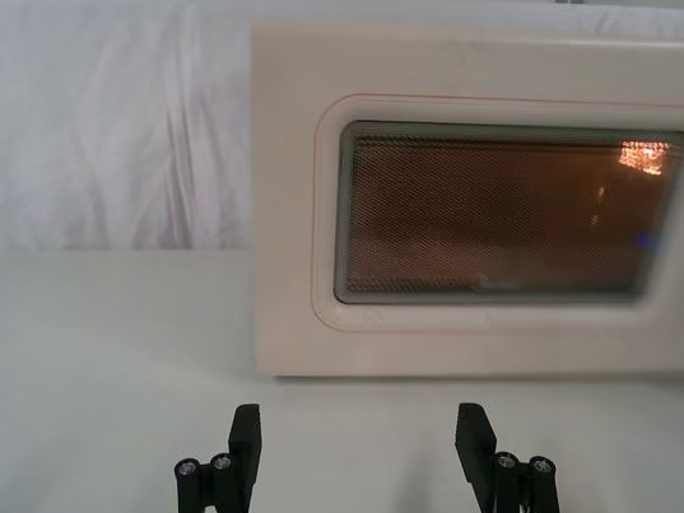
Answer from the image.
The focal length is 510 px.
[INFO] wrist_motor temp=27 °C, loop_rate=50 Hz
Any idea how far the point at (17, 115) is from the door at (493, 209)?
Estimated: 0.575 m.
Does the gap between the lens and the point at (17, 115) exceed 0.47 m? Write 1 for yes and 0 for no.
1
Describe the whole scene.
A white microwave-like appliance with a dark, mesh-patterned window sits on a pale surface, with a wrinkled white cloth behind it. A bright orange reflection shows in the window. Two black gripper fingers reach in from the bottom edge.
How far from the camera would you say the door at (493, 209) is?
It's roughly 0.343 m from the lens.
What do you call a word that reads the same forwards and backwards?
A palindrome
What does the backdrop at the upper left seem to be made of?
Thin, wrinkled fabric
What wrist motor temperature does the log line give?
27 °C
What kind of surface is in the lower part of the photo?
It is a plain, pale, smooth flat surface, like a tabletop.
